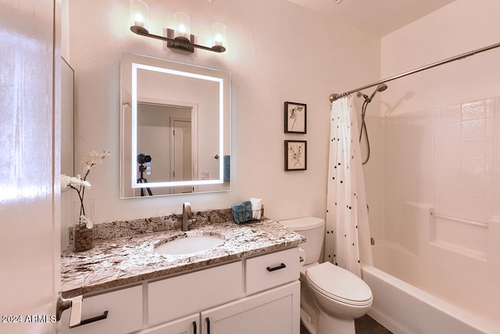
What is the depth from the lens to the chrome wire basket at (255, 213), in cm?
156.1
